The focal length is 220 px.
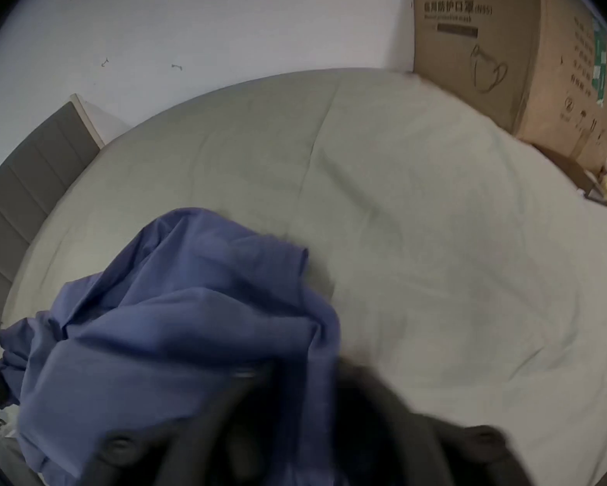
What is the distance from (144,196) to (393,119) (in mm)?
387

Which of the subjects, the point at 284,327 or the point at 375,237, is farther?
the point at 375,237

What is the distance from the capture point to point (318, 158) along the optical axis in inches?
9.21

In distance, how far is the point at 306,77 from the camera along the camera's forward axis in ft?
1.85

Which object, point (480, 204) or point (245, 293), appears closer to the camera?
point (245, 293)

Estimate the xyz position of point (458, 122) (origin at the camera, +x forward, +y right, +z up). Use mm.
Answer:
(295, 274, 224)

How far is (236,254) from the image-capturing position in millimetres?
134

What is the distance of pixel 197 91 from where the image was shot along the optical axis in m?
0.72

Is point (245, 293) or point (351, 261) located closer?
point (245, 293)

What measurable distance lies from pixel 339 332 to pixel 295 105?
1.335ft

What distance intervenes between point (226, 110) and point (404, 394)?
0.57 m

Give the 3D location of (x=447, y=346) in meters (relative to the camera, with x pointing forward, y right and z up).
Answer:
(0.105, 0.089, -0.061)

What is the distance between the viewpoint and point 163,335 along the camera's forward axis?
100 mm

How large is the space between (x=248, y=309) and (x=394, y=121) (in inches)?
13.03

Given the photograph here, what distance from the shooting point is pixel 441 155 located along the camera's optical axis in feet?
0.73

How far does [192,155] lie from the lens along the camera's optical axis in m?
0.30

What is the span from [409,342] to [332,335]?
4.9 centimetres

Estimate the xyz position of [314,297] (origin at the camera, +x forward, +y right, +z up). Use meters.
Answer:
(0.119, 0.006, -0.030)

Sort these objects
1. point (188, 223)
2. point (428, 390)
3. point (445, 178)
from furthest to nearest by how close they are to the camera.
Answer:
point (445, 178) → point (188, 223) → point (428, 390)

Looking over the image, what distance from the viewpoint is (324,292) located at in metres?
0.14

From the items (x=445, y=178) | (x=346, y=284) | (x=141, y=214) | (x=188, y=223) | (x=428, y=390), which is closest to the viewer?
(x=428, y=390)

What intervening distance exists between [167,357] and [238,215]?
5.21 inches

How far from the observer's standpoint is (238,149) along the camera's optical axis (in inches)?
10.99
